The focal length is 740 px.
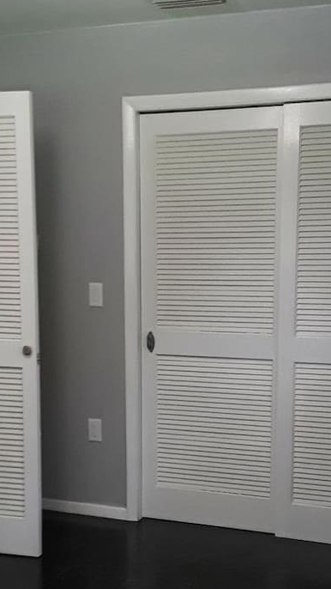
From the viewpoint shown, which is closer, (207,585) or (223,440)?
(207,585)

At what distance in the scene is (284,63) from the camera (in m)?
3.45

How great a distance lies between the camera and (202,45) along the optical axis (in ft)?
11.7

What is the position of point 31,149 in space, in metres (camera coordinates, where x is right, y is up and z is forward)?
(-0.57, 0.62, 3.25)

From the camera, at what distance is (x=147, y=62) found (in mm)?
3655

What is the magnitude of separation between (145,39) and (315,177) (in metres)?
1.06

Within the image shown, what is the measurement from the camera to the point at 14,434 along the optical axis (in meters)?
3.33

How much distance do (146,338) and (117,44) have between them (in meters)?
1.44

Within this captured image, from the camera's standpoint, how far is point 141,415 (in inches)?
149

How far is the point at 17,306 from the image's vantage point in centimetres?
333

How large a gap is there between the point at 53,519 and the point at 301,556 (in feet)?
4.33

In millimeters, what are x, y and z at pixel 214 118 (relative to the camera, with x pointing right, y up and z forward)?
(236, 834, 3574)

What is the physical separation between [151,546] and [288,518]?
26.8 inches

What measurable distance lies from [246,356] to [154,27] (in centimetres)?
164

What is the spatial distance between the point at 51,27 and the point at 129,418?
1.97m

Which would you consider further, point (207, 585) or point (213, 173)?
point (213, 173)

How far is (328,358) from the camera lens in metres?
3.43

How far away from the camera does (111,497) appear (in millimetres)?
3830

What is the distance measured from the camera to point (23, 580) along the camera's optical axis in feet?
10.1

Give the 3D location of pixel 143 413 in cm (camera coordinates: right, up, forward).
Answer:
(-11, -61, 379)
